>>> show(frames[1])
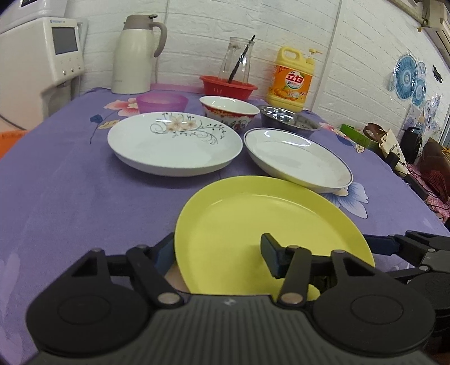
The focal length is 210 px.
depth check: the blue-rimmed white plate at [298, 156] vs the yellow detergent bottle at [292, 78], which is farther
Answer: the yellow detergent bottle
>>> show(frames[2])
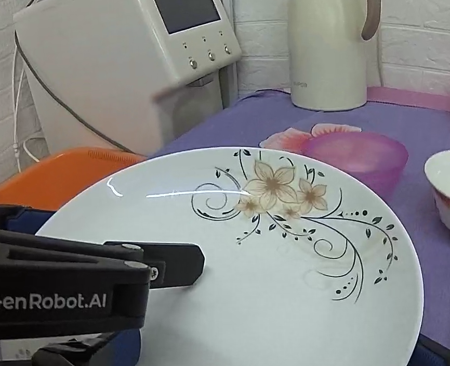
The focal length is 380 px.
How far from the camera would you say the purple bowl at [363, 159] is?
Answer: approx. 14.8 in
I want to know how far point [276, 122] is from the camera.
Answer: approx. 22.4 in
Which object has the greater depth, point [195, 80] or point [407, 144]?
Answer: point [195, 80]
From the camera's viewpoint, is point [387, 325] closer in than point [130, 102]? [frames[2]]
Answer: yep
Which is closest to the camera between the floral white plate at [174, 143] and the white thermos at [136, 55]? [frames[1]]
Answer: the floral white plate
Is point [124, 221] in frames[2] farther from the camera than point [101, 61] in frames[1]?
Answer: nope
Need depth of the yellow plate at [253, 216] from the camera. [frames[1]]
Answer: approx. 7.8 in
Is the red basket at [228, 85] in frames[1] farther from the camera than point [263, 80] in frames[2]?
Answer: nope
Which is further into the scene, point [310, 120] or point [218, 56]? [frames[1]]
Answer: point [218, 56]
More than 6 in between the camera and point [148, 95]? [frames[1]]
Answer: yep
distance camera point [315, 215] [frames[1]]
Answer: approx. 8.5 in
